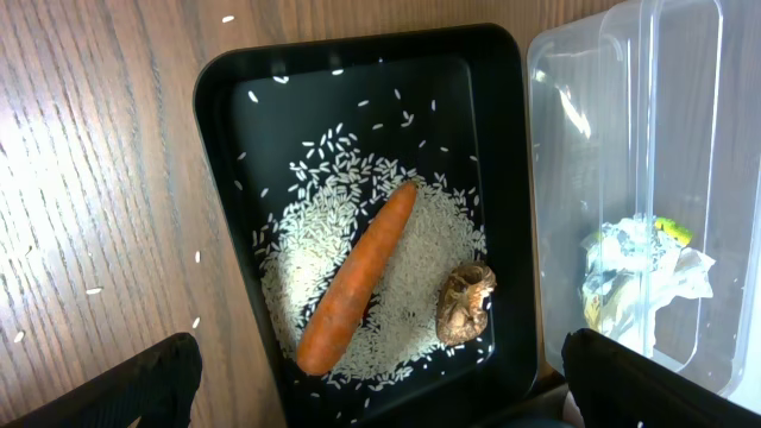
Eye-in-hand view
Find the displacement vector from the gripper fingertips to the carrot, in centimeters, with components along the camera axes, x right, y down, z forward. (-2.9, 3.2, 13.9)
